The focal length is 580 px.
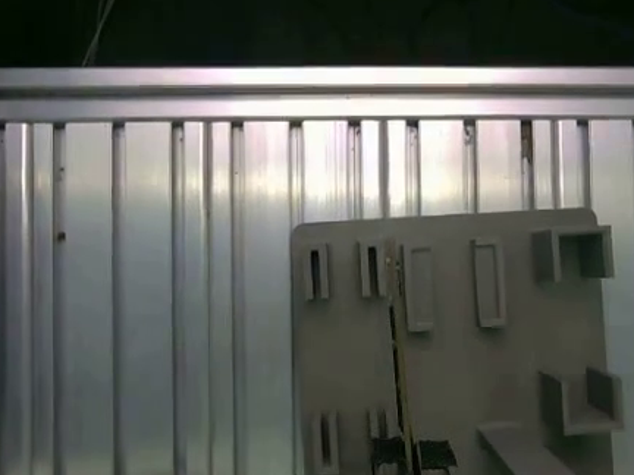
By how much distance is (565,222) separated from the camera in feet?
1.245

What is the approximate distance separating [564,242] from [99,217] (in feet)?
1.026

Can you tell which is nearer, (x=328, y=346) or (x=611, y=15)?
(x=328, y=346)

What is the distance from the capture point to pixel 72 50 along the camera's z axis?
126.2 centimetres

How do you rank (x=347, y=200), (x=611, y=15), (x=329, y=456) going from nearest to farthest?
1. (x=329, y=456)
2. (x=347, y=200)
3. (x=611, y=15)

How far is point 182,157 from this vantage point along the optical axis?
0.407 m

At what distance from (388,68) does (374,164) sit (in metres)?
0.067

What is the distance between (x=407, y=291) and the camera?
14.47 inches

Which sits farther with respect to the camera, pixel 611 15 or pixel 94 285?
pixel 611 15

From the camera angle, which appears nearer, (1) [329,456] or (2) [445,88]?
(1) [329,456]

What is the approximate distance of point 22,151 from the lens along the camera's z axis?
1.337 feet

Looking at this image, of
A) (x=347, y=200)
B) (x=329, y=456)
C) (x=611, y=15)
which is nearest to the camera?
(x=329, y=456)

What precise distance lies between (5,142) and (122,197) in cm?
8.9

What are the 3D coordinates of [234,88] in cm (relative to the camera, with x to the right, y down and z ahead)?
(-5.5, -10.1, 40.1)

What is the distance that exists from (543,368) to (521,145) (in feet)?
0.503

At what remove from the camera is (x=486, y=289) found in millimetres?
371

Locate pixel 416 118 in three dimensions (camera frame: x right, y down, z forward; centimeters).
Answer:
(6.8, -8.2, 39.6)

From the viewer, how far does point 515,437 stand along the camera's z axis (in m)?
0.354

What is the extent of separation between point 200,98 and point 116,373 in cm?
19.2

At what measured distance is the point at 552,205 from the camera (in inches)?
15.27

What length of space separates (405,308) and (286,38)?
98.8 centimetres

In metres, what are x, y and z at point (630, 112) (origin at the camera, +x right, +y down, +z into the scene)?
(0.218, -0.088, 0.386)

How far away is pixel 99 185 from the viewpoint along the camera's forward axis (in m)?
0.404
